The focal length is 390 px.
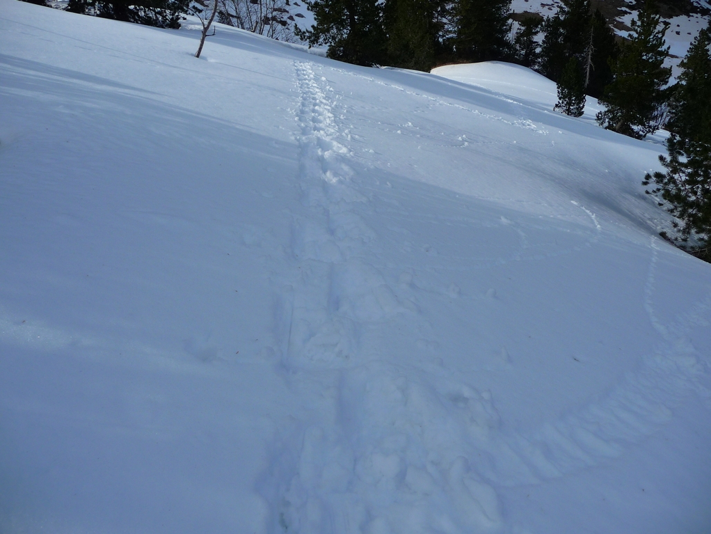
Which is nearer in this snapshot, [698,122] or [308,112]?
[308,112]

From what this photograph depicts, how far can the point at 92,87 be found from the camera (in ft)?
18.9

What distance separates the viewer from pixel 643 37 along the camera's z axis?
1539 centimetres

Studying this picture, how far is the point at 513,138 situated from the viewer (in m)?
9.82

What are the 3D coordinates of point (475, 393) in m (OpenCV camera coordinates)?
(0.74, 0.78, 2.44)

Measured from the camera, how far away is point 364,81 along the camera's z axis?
41.7 feet

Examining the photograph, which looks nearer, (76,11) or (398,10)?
(76,11)

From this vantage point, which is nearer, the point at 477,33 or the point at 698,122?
the point at 698,122

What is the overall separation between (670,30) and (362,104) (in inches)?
2566

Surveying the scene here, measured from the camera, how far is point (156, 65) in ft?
27.3

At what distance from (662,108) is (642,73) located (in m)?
12.1

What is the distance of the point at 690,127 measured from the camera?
10.2 m

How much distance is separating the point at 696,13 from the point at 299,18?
5499cm

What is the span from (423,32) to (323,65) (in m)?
10.7

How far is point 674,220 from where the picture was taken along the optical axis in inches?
371

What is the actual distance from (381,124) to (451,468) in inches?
277

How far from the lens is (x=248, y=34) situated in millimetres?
18936

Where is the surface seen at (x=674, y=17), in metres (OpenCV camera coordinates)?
(43.68, -34.18, 54.01)

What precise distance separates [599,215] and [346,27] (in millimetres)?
18962

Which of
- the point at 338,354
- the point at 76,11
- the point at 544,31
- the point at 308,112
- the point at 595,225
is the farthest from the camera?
the point at 544,31

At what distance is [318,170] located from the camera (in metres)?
5.05

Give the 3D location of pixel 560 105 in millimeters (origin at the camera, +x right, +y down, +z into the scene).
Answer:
(9276, -7301, 17853)

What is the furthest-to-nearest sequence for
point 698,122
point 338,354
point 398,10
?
point 398,10 → point 698,122 → point 338,354
